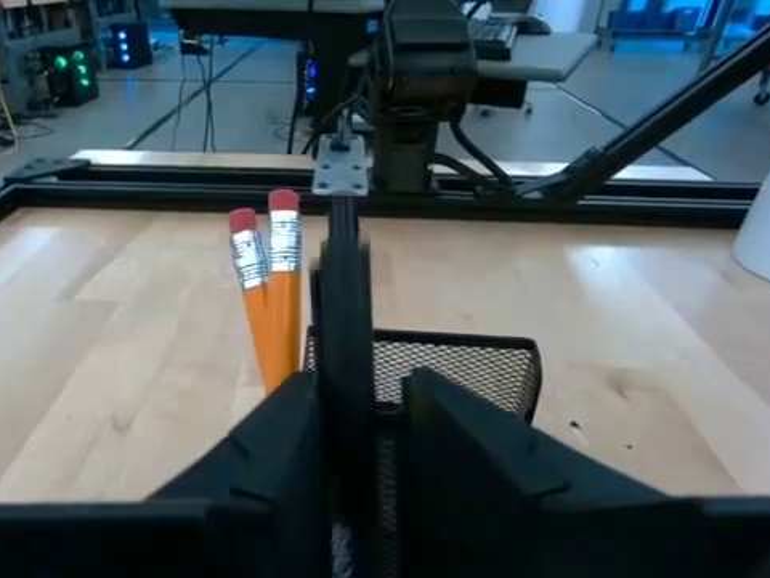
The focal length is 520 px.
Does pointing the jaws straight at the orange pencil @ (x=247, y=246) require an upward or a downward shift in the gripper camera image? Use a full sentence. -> In the wrist camera image, pointing straight at the orange pencil @ (x=247, y=246) requires the gripper to move up.
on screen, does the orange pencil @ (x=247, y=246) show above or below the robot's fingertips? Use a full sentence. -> The orange pencil @ (x=247, y=246) appears above the robot's fingertips in the shot.
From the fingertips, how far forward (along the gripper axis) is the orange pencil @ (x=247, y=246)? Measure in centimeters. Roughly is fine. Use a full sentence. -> The forward offset of the orange pencil @ (x=247, y=246) from the gripper's fingertips along the approach axis is 2 cm.
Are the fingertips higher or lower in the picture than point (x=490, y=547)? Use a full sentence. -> The fingertips are higher in the picture.
